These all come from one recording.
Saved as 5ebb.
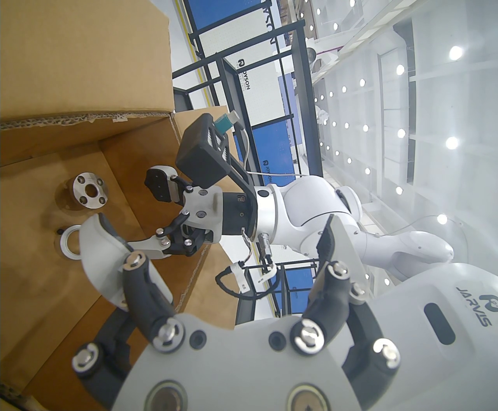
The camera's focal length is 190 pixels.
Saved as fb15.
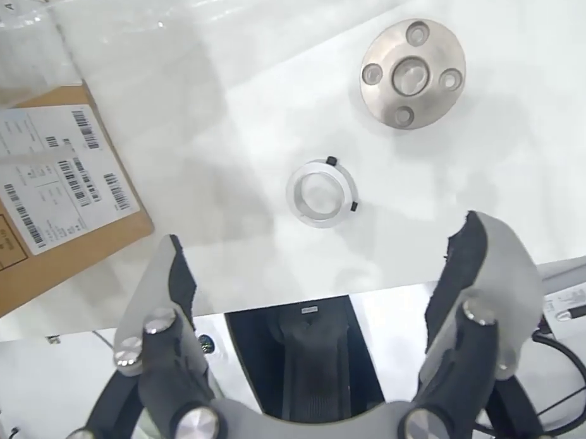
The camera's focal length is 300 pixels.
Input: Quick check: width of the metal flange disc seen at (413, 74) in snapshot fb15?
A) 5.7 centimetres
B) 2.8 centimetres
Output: A
